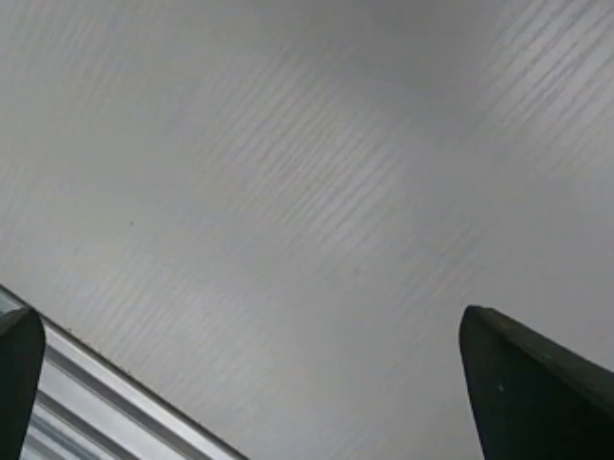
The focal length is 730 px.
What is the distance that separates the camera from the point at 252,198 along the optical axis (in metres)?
0.31

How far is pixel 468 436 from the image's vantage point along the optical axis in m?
0.35

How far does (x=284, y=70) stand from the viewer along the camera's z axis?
0.944 feet

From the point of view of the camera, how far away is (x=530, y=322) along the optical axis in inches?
12.45

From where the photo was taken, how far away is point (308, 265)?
32.2 centimetres

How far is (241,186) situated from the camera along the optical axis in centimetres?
31.1

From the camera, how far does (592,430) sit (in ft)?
0.32

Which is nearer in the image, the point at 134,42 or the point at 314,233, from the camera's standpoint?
the point at 134,42

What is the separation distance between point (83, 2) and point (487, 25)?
157mm

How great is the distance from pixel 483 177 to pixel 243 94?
0.330ft

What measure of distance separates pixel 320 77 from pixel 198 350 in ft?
0.48

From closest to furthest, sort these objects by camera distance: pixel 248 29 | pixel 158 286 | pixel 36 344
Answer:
pixel 36 344 < pixel 248 29 < pixel 158 286

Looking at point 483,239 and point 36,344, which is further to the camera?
point 483,239

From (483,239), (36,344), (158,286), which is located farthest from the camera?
(158,286)

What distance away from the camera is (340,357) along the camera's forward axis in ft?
1.11

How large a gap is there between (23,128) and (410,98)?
0.17m

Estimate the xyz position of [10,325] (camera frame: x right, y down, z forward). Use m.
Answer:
(-0.054, 0.018, 0.130)

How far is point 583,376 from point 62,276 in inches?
11.26

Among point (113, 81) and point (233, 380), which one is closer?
point (113, 81)

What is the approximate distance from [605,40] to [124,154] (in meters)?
0.19

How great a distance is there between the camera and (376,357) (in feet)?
1.10

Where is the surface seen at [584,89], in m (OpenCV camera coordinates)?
(0.101, -0.051, 0.274)

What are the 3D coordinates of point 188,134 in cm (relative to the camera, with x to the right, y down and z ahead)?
(-5.0, -4.0, 30.5)
